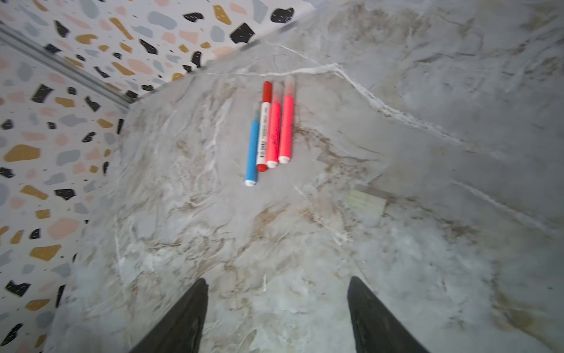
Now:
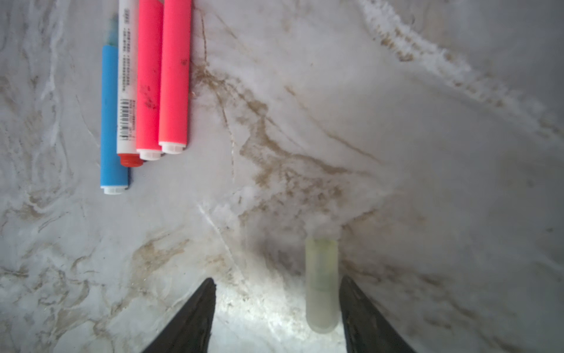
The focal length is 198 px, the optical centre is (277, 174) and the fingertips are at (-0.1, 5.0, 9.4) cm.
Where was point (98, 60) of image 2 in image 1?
[246, 128]
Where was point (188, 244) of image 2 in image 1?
[288, 206]
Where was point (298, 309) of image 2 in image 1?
[349, 226]
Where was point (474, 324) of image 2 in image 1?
[432, 215]
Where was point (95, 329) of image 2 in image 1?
[225, 267]
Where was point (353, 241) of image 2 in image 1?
[373, 189]
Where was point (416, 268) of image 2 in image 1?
[403, 195]
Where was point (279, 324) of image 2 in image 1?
[339, 236]
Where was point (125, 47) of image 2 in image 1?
[264, 121]
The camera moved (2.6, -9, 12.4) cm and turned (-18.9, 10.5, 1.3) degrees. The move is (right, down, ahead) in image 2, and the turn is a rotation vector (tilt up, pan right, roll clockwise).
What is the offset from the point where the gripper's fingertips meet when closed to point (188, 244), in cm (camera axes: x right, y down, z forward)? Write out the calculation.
In image 1: (288, 206)
Lens distortion: small
Without the rotation = (288, 206) rotated by (18.9, -10.5, -1.3) degrees = (251, 140)
Shift in y = 140 - 244 = -104 px
Pixels from centre = 140 - 174 = -34 px
Depth = (focal length × move down - pixels from centre × move ahead) / shift = (198 × (-9) - (-34) × 12.4) / (-104) = (-1782 - (-421.6)) / (-104) = -1360.4 / (-104) = 13.1 cm
Right of the camera ≈ -5.9 cm
Down from the camera ≈ 4.3 cm
From the fingertips = (right, down, depth) - fingertips = (-5.9, 4.3, 13.1) - (-0.1, 5.0, 9.4) = (-5.8, -0.7, 3.7) cm
Would closing now pinch that exact spot? no
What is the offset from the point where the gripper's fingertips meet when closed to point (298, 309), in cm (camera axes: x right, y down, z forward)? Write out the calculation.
In image 1: (349, 226)
Lens distortion: small
Without the rotation = (349, 226) rotated by (18.9, -10.5, -1.3) degrees = (309, 157)
Shift in y = 157 - 309 = -152 px
Pixels from centre = 157 - 174 = -17 px
Depth = (focal length × move down - pixels from centre × move ahead) / shift = (198 × (-9) - (-17) × 12.4) / (-152) = (-1782 - (-210.8)) / (-152) = -1571.2 / (-152) = 10.3 cm
Right of the camera ≈ 1.1 cm
Down from the camera ≈ 6.6 cm
From the fingertips = (right, down, depth) - fingertips = (1.1, 6.6, 10.3) - (-0.1, 5.0, 9.4) = (1.2, 1.6, 0.9) cm
Would closing now pinch that exact spot? maybe
